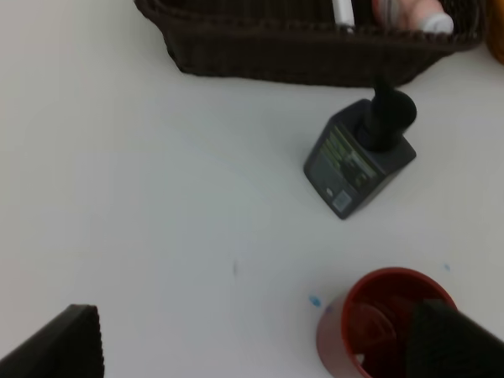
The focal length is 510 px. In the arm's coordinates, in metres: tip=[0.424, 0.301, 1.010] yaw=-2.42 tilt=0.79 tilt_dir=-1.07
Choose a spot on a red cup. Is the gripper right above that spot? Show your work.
Red cup: at (382, 330)
Spot straight below the gripper: (165, 368)
Offset right in the image ≈ 0.167 m
Offset up in the image ≈ 0.028 m
Image right, in the arm's axes = (cos(yaw), sin(yaw)) = (cos(-2.42), sin(-2.42)) = (-0.751, -0.661)
Image up, in the arm's axes = (-sin(yaw), cos(yaw)) = (0.661, -0.751)
Move = offset right × image right + offset up × image up = 0.167 × (-0.751, -0.661) + 0.028 × (0.661, -0.751) = (-0.107, -0.131) m
Target = tip + move = (0.424, 0.301) + (-0.107, -0.131) = (0.317, 0.170) m
Length of the move = √((-0.107)² + (-0.131)²) = 0.169 m
Lined up (within 0.02 m)? 0.169 ≥ 0.02, so no
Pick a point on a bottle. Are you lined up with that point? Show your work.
Bottle: at (361, 154)
Spot straight below the gripper: (165, 368)
Offset right in the image ≈ 0.122 m
Offset up in the image ≈ 0.137 m
Image right, in the arm's axes = (cos(yaw), sin(yaw)) = (cos(-2.42), sin(-2.42)) = (-0.751, -0.661)
Image up, in the arm's axes = (-sin(yaw), cos(yaw)) = (0.661, -0.751)
Move = offset right × image right + offset up × image up = 0.122 × (-0.751, -0.661) + 0.137 × (0.661, -0.751) = (-0.001, -0.184) m
Target = tip + move = (0.424, 0.301) + (-0.001, -0.184) = (0.423, 0.117) m
Length of the move = √((-0.001)² + (-0.184)²) = 0.184 m
Lined up (within 0.02 m)? 0.184 ≥ 0.02, so no
